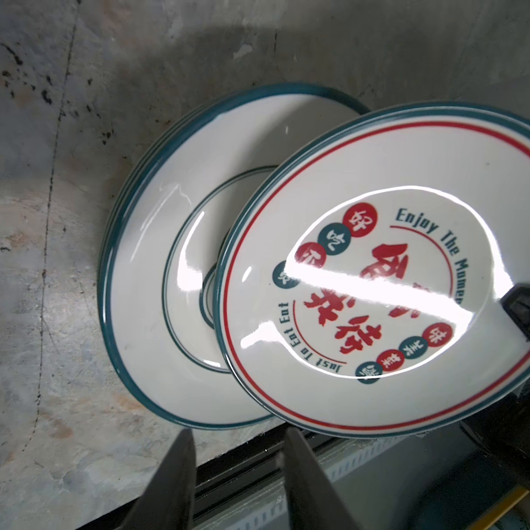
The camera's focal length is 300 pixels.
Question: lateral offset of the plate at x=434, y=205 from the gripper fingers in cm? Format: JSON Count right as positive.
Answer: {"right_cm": 10.0}

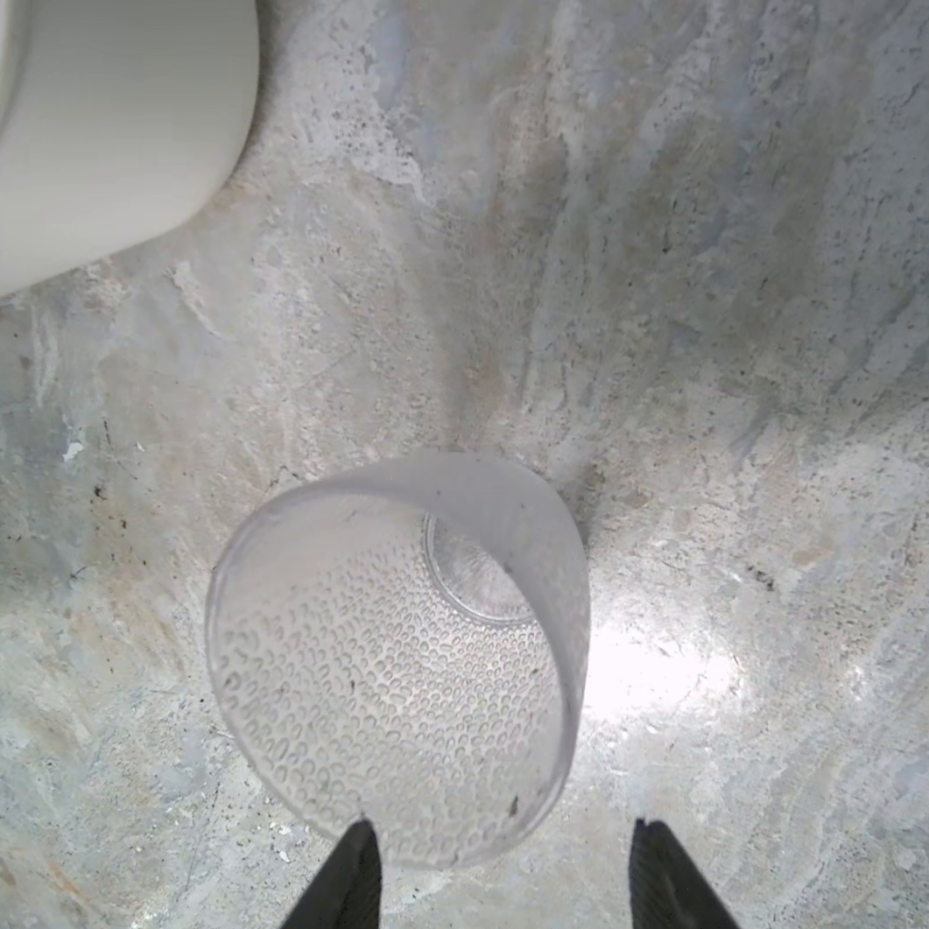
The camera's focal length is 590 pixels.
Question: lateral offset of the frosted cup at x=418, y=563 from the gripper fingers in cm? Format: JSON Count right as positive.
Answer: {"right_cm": -2.2}

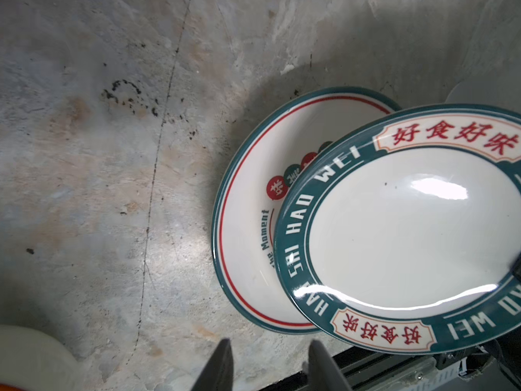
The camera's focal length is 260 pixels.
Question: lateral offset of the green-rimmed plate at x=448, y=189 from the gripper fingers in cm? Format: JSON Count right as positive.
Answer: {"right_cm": 11.9}

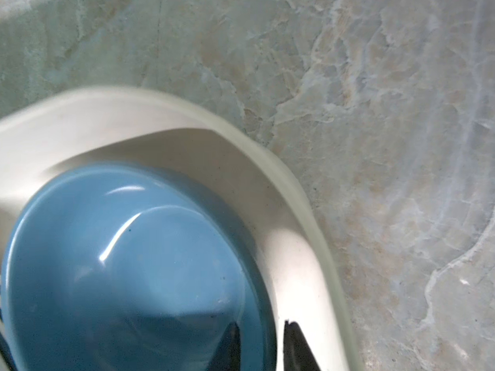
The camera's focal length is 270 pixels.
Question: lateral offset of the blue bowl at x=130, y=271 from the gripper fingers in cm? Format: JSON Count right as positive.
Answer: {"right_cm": -6.1}

